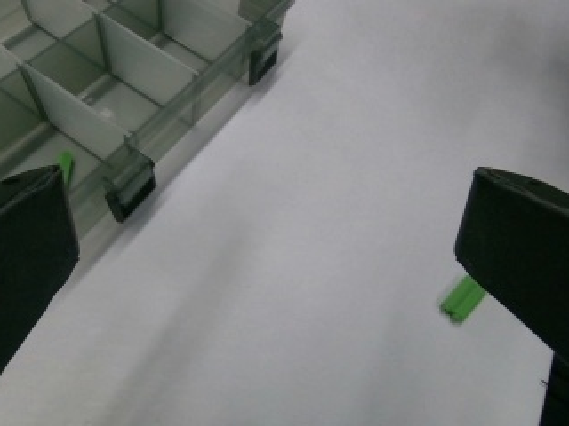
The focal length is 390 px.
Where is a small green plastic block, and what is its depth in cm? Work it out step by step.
Position in the image: (464, 297)
Edge pixels: (452, 291), (473, 309)
Size in pixels = √((473 - 452)² + (309 - 291)²) = 28 px
Actual size ≈ 1.4 cm
Depth = focal length · actual size / size in pixels = 390 · 1.4 / 28 = 19.5 cm
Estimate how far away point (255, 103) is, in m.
0.237
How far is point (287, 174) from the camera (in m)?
0.218
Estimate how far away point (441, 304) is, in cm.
19.6
